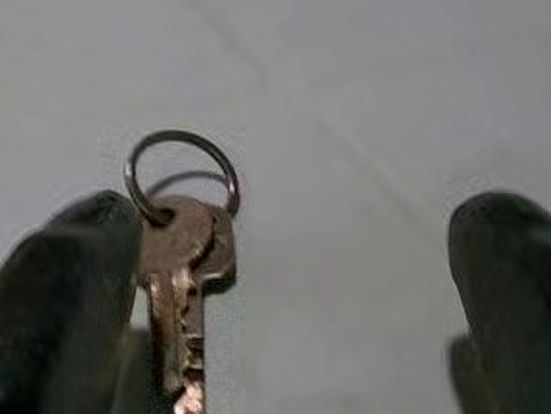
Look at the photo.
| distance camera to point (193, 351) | 4.5 inches |
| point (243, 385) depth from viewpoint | 4.4 inches |
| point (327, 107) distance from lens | 7.1 inches |
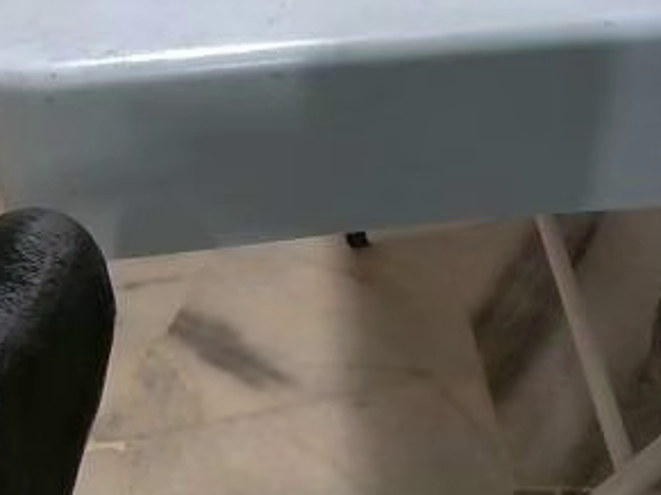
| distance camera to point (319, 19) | 6.1 inches |
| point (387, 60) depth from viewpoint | 5.9 inches |
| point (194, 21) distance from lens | 6.1 inches |
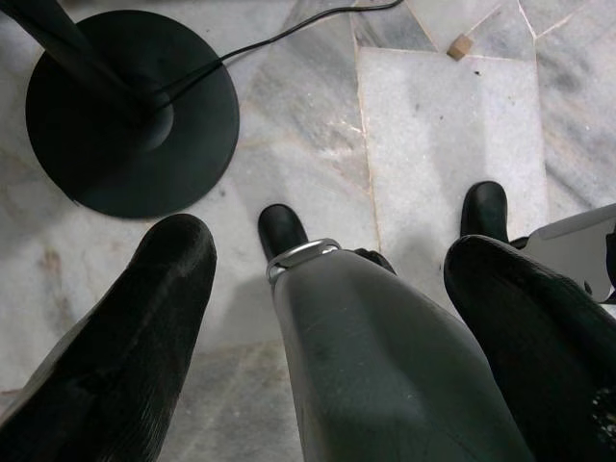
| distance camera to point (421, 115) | 24.3 inches |
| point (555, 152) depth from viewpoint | 25.2 inches |
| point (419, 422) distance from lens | 3.5 inches |
